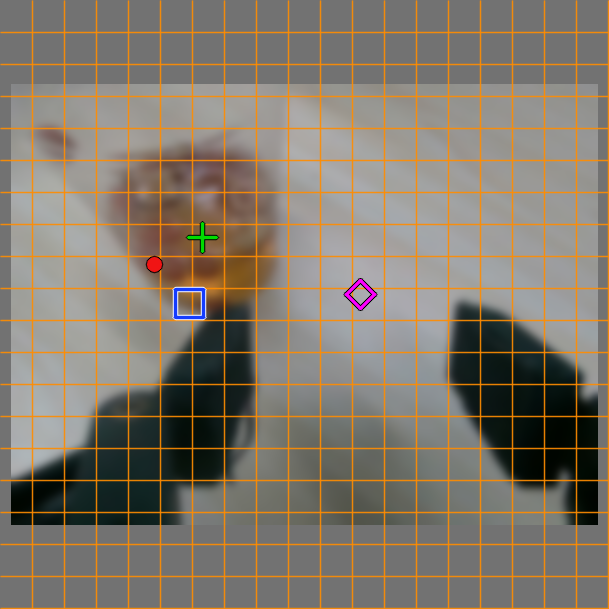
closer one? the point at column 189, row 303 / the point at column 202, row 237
Weighing the point at column 189, row 303 against the point at column 202, row 237 for camera distance, the nearer is the point at column 202, row 237.
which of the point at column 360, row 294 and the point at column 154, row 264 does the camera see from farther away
When the point at column 360, row 294 and the point at column 154, row 264 are compared by camera distance, the farther is the point at column 360, row 294.
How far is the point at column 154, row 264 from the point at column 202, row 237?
The point at column 154, row 264 and the point at column 202, row 237 are 0.7 inches apart.
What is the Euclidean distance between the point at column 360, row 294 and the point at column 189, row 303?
The distance from the point at column 360, row 294 to the point at column 189, row 303 is 2.4 inches.
